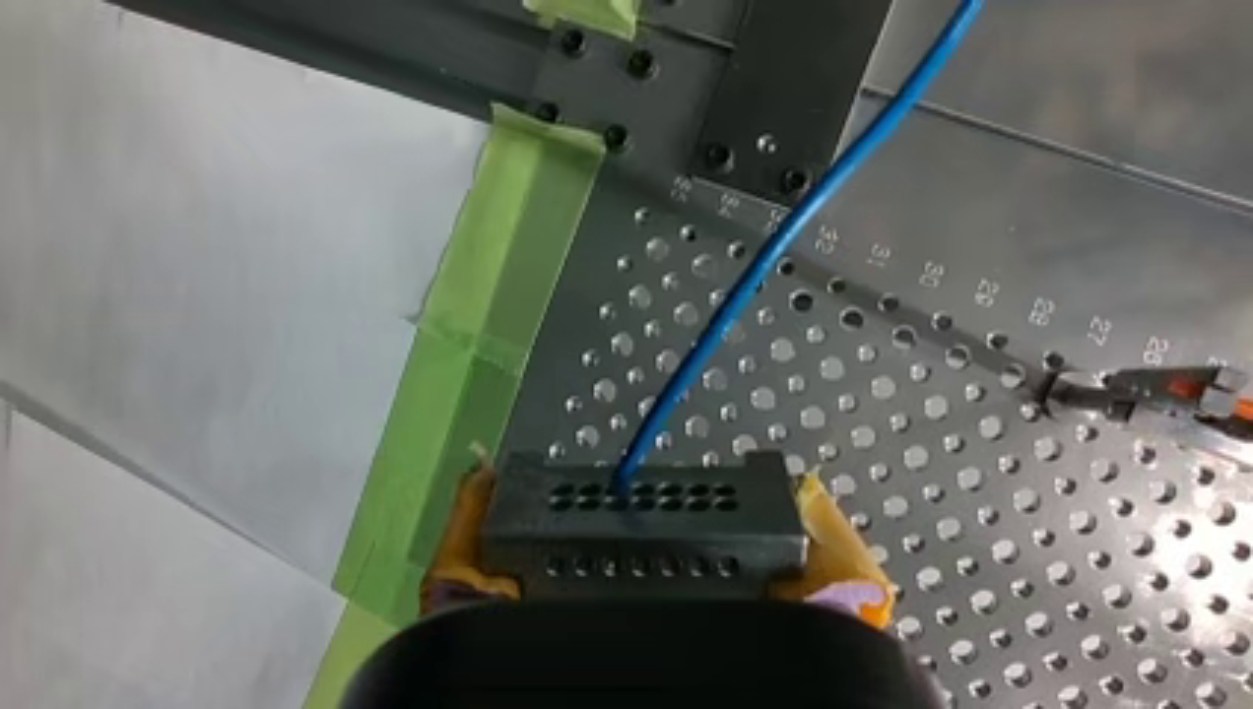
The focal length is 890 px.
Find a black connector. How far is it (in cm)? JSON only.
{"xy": [642, 515], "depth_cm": 11.6}
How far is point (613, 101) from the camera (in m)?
0.354
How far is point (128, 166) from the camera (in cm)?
41.0
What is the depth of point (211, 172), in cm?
39.9
